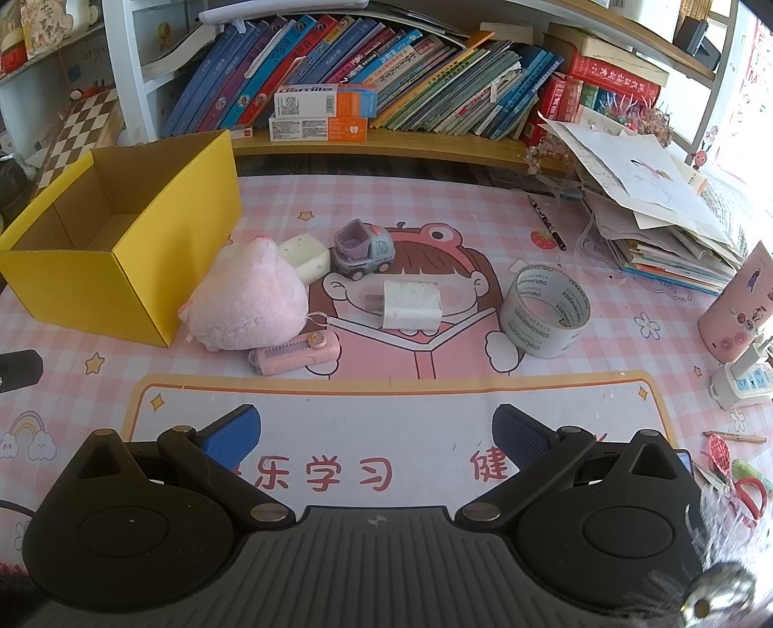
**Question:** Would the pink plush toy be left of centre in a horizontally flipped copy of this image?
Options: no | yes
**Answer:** no

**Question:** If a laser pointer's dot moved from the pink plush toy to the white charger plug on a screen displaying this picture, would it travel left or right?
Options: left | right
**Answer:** right

